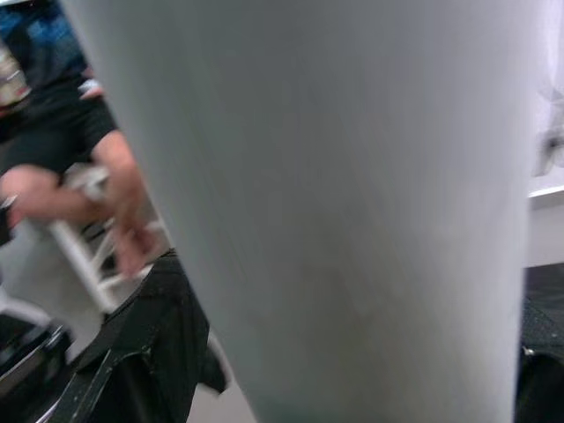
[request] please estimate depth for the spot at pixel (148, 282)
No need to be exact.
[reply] 7 cm
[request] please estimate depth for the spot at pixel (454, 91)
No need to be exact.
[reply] 4 cm
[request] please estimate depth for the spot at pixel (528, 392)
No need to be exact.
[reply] 6 cm
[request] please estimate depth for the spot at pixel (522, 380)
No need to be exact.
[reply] 6 cm
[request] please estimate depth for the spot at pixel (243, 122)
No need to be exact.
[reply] 4 cm
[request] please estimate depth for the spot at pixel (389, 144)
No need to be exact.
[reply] 4 cm
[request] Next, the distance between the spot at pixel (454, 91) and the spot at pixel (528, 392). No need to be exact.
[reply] 5 cm
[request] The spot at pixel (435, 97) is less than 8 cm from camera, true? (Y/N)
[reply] Y
